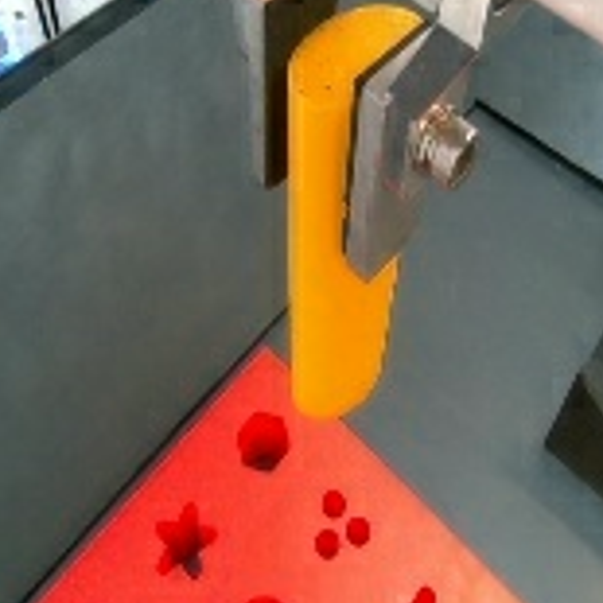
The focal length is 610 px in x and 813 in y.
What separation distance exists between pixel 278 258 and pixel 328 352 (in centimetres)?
33.6

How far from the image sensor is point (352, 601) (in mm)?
354

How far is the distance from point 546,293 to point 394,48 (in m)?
0.443

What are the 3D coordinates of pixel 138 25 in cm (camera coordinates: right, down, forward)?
(-11.9, -15.0, 44.2)

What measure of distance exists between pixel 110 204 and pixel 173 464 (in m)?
0.146

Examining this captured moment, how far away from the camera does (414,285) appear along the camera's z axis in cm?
53.4

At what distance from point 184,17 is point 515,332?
32.6 cm

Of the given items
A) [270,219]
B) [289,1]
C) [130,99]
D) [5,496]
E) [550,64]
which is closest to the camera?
[289,1]

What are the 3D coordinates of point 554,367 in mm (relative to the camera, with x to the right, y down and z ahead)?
(204, 40, 494)

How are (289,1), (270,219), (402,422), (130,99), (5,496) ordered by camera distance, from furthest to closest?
(270,219)
(402,422)
(130,99)
(5,496)
(289,1)

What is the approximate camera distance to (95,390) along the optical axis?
0.425m

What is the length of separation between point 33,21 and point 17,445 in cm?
33.2

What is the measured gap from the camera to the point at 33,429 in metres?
0.402

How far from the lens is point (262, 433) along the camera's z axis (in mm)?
424

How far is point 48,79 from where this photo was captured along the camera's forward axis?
1.343 feet

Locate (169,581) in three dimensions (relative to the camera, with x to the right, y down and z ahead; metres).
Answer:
(-0.079, 0.126, 0.359)

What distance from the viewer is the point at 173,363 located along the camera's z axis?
1.502ft

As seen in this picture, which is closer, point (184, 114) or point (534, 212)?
point (184, 114)

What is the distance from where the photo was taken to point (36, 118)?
15.93 inches

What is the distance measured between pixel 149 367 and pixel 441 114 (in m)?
0.368

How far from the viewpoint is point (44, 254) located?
0.405 metres

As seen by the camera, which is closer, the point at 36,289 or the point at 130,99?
the point at 36,289
